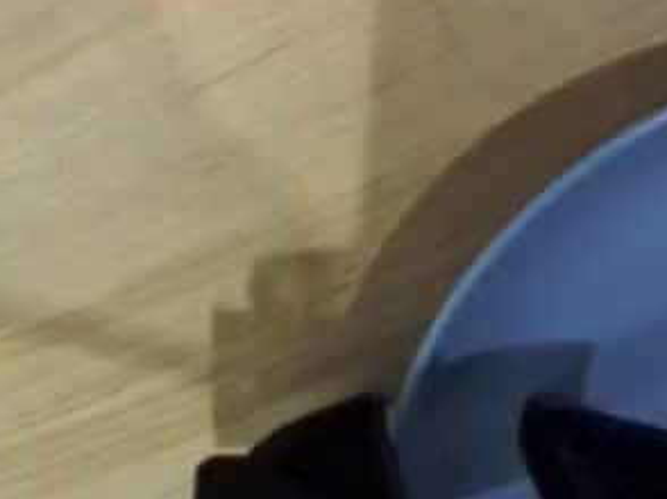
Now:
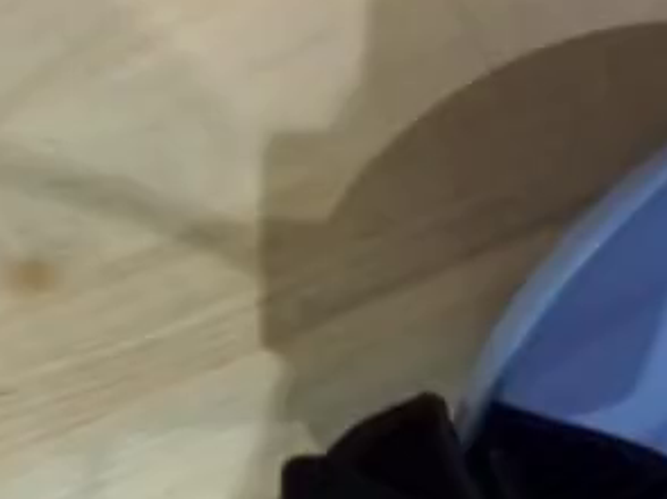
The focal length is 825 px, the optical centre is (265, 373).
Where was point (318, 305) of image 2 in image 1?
[277, 376]
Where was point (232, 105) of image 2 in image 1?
[161, 138]
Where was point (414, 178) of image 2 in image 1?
[386, 222]
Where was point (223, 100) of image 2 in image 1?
[149, 133]
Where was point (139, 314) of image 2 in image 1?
[60, 391]
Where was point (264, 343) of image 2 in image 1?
[214, 423]
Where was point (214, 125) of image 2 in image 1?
[140, 163]
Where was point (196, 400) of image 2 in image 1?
[134, 491]
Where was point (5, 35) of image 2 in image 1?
out of view
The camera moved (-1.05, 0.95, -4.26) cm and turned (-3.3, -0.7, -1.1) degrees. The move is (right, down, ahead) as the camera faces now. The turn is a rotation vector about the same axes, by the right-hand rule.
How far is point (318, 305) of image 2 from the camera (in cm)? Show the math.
Same point in image 1: (277, 376)
Lens distortion: small
Corrected for the turn = (277, 376) rotated by (3.3, 0.7, 1.1) degrees = (288, 329)
Parallax in x = 288 - 318 = -30 px
Pixels from centre = 288 - 265 = 23 px
Depth = (focal length · move right - pixels from centre · move ahead) / parallax = (825 · (-1.05) - 23 · (-4.26)) / (-30) = (-866.25 - (-97.98)) / (-30) = -768.27 / (-30) = 25.6 cm
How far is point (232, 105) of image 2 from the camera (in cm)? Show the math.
Same point in image 1: (161, 138)
Lens distortion: small
Corrected for the turn = (161, 138) rotated by (3.3, 0.7, 1.1) degrees = (174, 84)
Parallax in x = 174 - 232 = -58 px
Pixels from centre = 174 - 265 = -91 px
Depth = (focal length · move right - pixels from centre · move ahead) / parallax = (825 · (-1.05) - (-91) · (-4.26)) / (-58) = (-866.25 - 387.66) / (-58) = -1253.91 / (-58) = 21.6 cm
